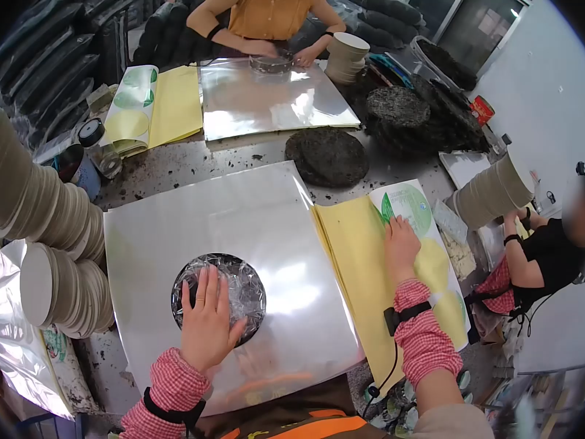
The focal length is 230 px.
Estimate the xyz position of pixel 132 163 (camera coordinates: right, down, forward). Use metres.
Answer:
(-0.464, -0.167, 0.519)

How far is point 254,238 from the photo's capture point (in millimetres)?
476

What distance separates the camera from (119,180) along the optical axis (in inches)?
19.59

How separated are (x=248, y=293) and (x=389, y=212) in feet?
1.309

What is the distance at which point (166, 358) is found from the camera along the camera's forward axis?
263 mm

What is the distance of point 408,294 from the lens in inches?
16.11

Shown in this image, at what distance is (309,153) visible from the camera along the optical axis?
587 mm

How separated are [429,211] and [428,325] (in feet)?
1.092

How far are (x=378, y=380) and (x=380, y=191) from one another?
472 mm

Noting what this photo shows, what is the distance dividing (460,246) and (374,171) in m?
0.364

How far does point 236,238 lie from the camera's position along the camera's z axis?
0.473 m

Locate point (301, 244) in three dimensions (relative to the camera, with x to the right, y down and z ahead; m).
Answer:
(0.019, 0.054, 0.490)

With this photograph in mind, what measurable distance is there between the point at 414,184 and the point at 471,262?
0.315 meters

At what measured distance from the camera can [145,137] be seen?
536 mm

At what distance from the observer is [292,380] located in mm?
492

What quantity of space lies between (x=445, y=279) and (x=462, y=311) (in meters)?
0.132

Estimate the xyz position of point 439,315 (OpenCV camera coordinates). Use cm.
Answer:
(36.0, 23.0, 42.6)

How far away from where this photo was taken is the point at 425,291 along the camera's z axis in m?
0.403
